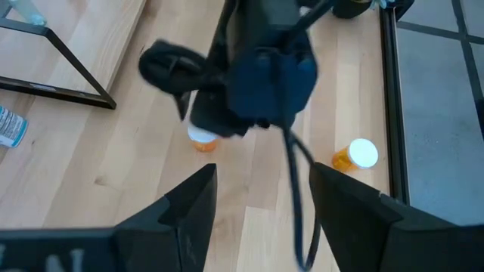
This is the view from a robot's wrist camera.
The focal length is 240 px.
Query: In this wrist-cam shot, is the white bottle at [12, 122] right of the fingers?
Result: no
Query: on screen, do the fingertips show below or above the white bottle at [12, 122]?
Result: In the image, the fingertips are below the white bottle at [12, 122].
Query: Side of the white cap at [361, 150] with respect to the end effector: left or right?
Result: Right.
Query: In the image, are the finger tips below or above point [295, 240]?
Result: The finger tips appear above point [295, 240] in the image.
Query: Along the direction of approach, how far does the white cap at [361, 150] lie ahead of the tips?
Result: 23.7 centimetres from the fingertips.
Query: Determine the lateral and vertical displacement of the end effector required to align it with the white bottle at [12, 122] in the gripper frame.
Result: The gripper should go 35.3 centimetres to the left and 5.3 centimetres down.
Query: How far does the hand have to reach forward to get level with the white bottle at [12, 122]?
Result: Roughly 24.4 centimetres.
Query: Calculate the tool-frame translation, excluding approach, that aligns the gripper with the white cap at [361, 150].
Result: The in-plane displacement from the gripper axis to the white cap at [361, 150] amounts to 16.9 centimetres to the right and 9.6 centimetres down.
